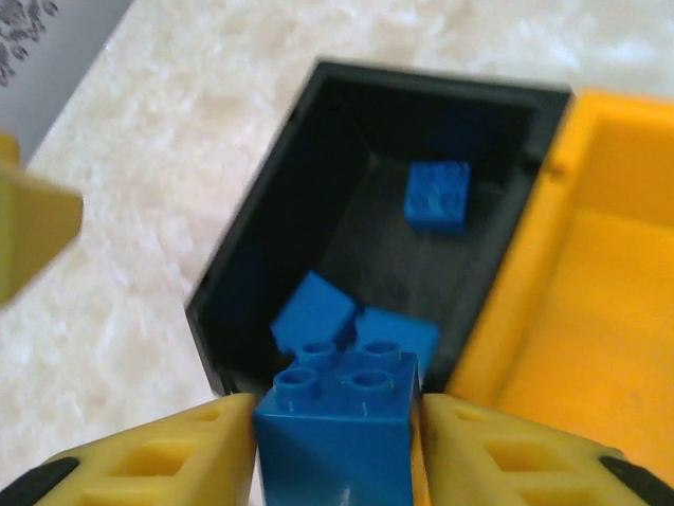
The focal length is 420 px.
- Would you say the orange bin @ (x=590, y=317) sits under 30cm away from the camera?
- Yep.
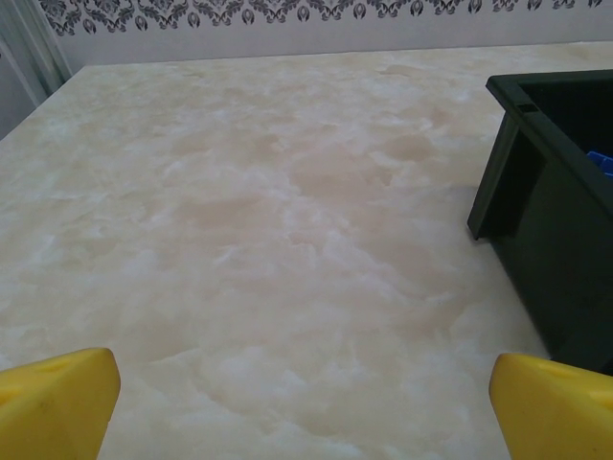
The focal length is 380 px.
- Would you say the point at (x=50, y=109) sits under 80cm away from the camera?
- Yep.
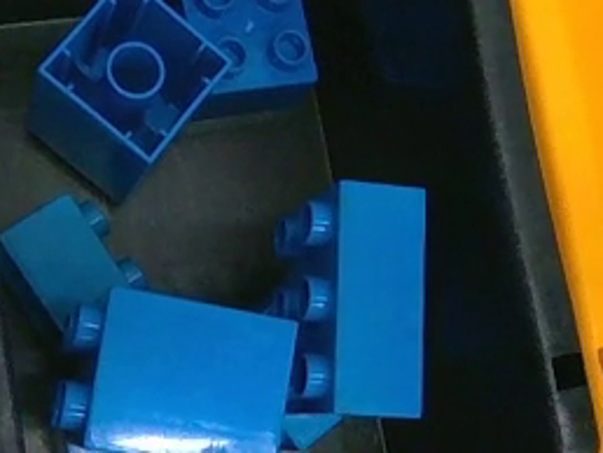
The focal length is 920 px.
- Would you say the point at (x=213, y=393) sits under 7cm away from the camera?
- Nope.
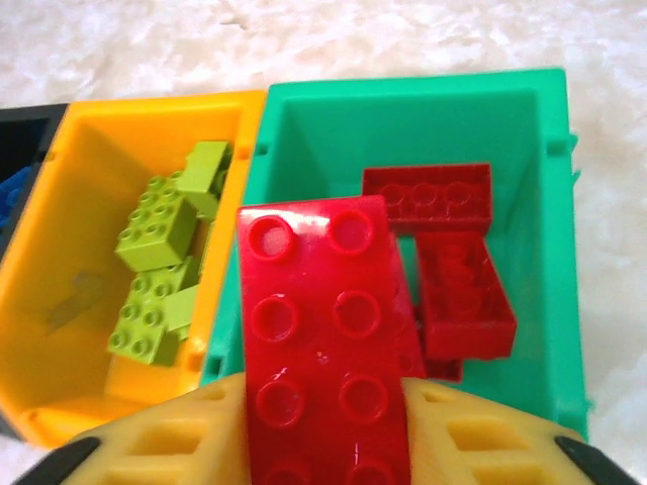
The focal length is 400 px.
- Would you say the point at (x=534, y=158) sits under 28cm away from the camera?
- Yep.
